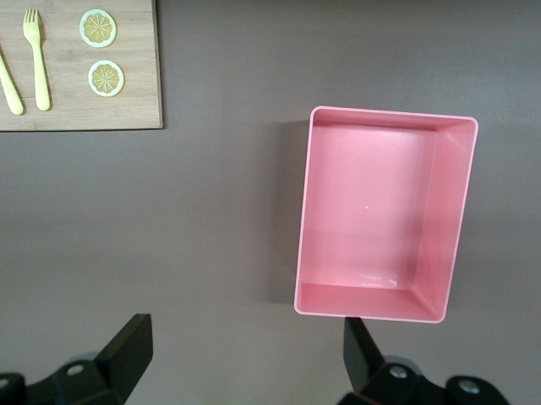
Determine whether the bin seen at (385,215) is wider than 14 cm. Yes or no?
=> yes
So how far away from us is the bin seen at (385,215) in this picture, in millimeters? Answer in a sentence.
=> The distance between the lens and the bin seen at (385,215) is 595 mm.
